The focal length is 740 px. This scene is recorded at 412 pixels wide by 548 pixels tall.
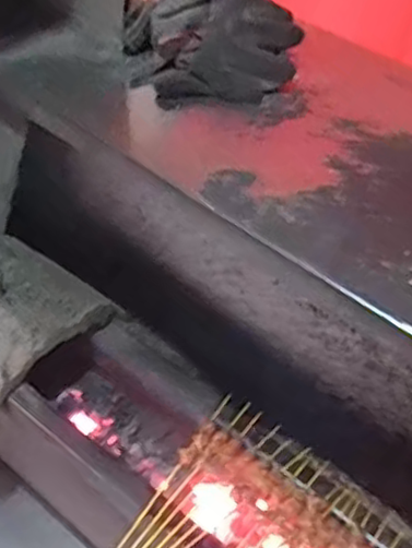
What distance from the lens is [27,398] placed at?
771mm

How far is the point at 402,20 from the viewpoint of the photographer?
1.161 m

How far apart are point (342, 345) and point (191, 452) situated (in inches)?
8.03

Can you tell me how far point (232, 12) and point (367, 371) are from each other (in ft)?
1.332

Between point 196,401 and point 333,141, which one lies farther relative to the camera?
point 196,401

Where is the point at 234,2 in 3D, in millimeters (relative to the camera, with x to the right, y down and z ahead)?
(27, -280, 812)

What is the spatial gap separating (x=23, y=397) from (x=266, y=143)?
0.365 m

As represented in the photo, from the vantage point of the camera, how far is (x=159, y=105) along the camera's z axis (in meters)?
0.821

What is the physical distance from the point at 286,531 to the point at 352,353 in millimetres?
216

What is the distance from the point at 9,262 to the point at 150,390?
0.228 m

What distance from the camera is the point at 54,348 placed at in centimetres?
80.4

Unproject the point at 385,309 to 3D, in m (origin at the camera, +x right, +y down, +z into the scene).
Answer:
(0.151, 0.032, 0.650)

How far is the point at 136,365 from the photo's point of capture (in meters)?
0.854

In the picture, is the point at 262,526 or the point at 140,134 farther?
the point at 140,134

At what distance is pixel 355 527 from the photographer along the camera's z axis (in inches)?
26.97

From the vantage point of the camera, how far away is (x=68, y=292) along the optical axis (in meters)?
0.892

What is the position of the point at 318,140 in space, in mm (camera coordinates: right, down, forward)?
(110, -130, 768)

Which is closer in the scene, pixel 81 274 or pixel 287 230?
pixel 287 230

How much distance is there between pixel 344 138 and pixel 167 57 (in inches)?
8.45

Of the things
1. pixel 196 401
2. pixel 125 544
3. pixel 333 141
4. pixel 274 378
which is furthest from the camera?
pixel 274 378

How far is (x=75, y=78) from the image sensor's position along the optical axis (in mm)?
854

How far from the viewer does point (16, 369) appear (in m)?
0.771

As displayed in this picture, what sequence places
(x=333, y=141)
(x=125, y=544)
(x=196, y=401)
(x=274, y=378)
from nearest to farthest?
(x=125, y=544) < (x=333, y=141) < (x=196, y=401) < (x=274, y=378)
